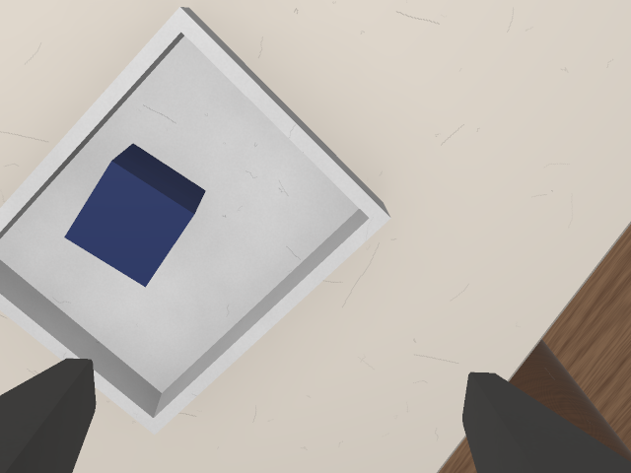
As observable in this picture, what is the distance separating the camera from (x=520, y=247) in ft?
0.881

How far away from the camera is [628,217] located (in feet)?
0.874

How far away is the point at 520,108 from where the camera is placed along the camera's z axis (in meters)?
0.251

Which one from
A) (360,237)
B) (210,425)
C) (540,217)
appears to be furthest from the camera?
(210,425)

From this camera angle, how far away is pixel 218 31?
23.8 cm

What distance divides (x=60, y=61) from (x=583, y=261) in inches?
8.43

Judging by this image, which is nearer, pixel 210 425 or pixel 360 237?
pixel 360 237

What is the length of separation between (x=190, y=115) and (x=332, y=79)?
0.054 meters

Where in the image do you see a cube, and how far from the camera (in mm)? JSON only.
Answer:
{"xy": [135, 214], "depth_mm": 222}

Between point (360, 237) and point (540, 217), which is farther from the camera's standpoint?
point (540, 217)

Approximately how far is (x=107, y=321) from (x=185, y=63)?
4.25 inches

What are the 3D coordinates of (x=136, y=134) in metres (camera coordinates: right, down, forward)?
(-0.066, -0.038, 0.246)

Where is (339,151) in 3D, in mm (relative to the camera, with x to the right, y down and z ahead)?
(9, -32, 254)

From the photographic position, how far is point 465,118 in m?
0.252

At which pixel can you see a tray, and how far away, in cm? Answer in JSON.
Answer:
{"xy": [220, 257], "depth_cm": 26.2}

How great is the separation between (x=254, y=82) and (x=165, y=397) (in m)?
0.133

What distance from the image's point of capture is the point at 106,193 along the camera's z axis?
21.9cm

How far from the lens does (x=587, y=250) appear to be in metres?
0.270

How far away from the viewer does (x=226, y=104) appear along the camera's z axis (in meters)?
0.244
